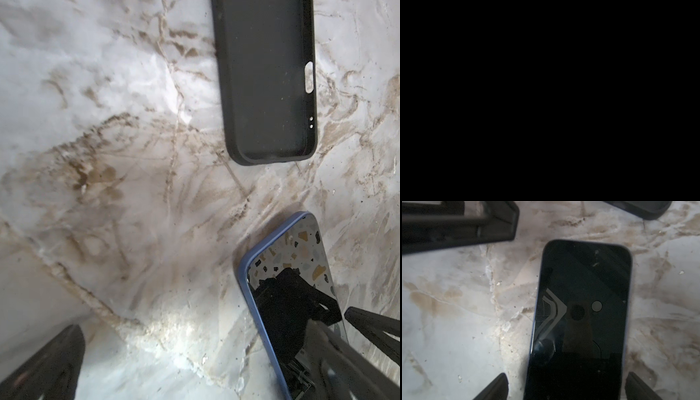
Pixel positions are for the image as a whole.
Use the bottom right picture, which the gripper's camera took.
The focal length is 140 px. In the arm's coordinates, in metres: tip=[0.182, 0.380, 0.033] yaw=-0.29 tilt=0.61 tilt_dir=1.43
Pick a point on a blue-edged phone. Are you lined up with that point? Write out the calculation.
Blue-edged phone: at (577, 329)
Going straight down, the gripper lands at: (567, 375)
Gap right in the image: about 0.008 m
Gap up in the image: about 0.032 m
Image right, in the arm's axes = (cos(yaw), sin(yaw)) = (cos(-0.29), sin(-0.29)) = (0.958, -0.286)
Image up, in the arm's axes = (-sin(yaw), cos(yaw)) = (0.286, 0.958)
Move = gap right * image right + gap up * image up = 0.008 * (0.958, -0.286) + 0.032 * (0.286, 0.958) = (0.017, 0.028) m
Target = tip + move = (0.182, 0.380) + (0.017, 0.028) = (0.199, 0.408) m
Distance to move = sqrt(0.017^2 + 0.028^2) = 0.033 m
Lined up (within 0.02 m)? 0.033 >= 0.02, so no
